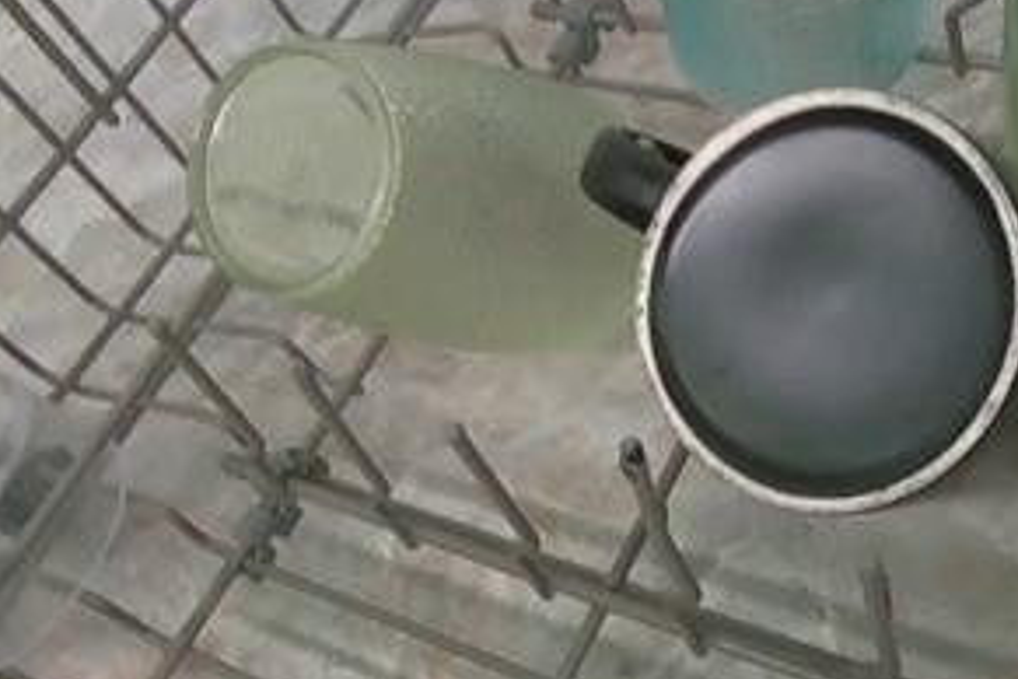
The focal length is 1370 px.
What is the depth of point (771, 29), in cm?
36.4
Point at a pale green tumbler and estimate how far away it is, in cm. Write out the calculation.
Position in the image: (386, 190)
Edge pixels: (394, 334), (442, 58)
Size in the image = sqrt((442 - 394)^2 + (334 - 58)^2) = 280 px
Physical size ≈ 6.4 cm
Distance from the camera = focal length * physical size / size in the image = 1370 * 6.4 / 280 = 31.3 cm
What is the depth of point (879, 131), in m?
0.26
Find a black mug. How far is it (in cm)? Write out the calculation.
Position in the image: (876, 306)
Edge pixels: (824, 91), (916, 494)
Size in the image = sqrt((916 - 824)^2 + (494 - 91)^2) = 413 px
Physical size ≈ 7.7 cm
Distance from the camera = focal length * physical size / size in the image = 1370 * 7.7 / 413 = 25.5 cm
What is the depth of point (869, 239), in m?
0.26
